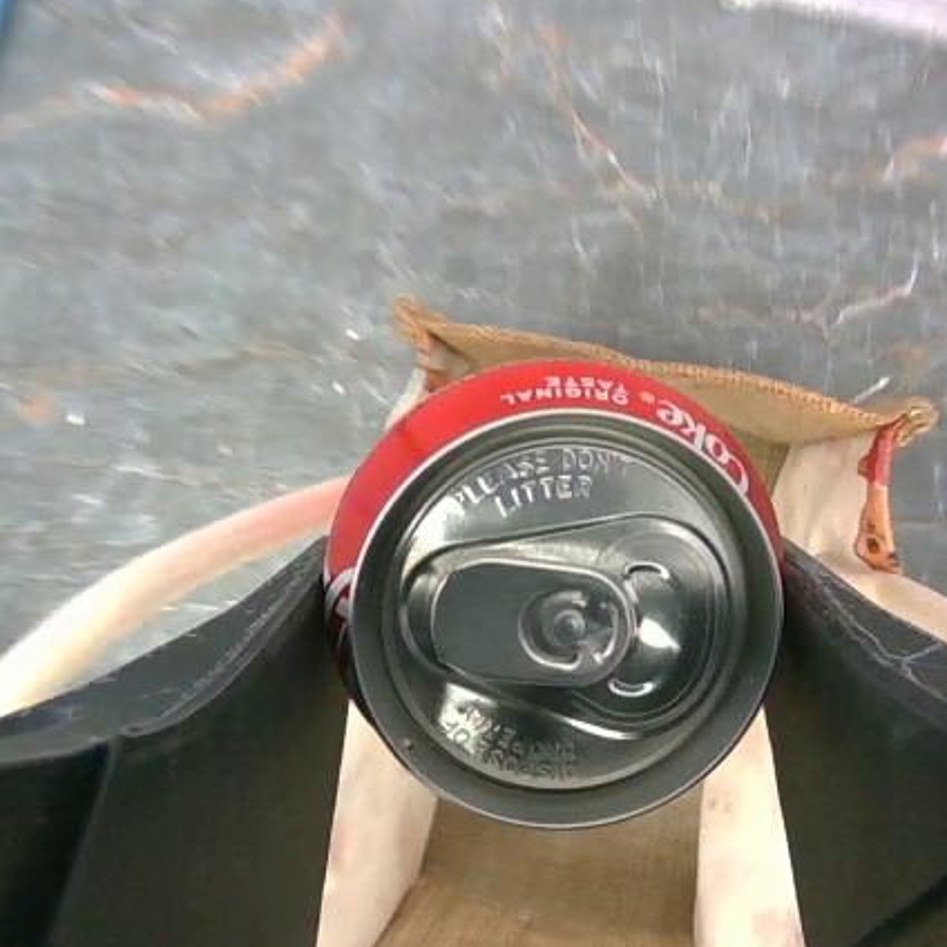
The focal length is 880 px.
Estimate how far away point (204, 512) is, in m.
0.384
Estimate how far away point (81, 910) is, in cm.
6.1
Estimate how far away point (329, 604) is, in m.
0.119
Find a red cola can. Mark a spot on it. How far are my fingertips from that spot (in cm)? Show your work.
Where the fingertips would meet: at (560, 568), depth ≈ 14.9 cm
Red cola can: at (555, 561), depth ≈ 11.4 cm
Ahead = object depth − fingertip depth = 11.4 − 14.9 = -3.5 cm
Right of the fingertips ≈ 0.0 cm
Down from the fingertips ≈ -0.5 cm
Total distance = √(ahead² + right² + down²) = √((-3.5)² + 0.0² + (-0.5)²) = 3.5 cm
